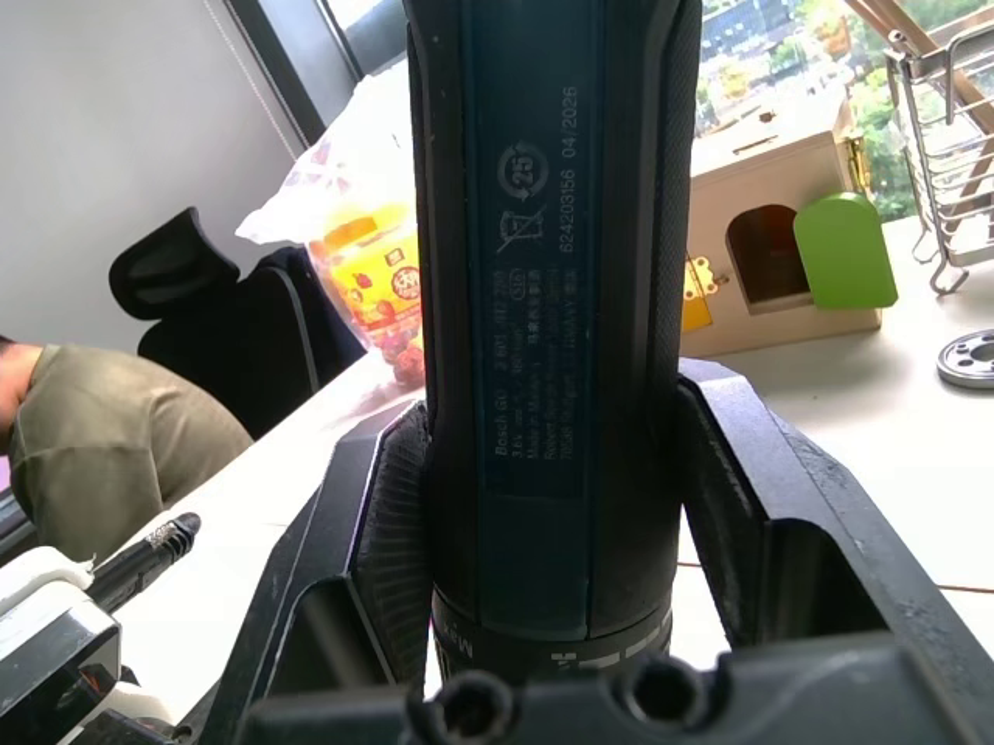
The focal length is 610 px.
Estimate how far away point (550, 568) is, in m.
0.078
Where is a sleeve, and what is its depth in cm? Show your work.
Location: (90, 497)
Edges: (30, 509), (159, 497)
Span in the image = sqrt((159 - 30)^2 + (509 - 497)^2) = 130 px
True span ≈ 16.9 cm
Depth = focal length * true span / span in the image = 610 * 16.9 / 130 = 79.3 cm
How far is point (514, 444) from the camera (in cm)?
7.5
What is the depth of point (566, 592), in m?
0.079
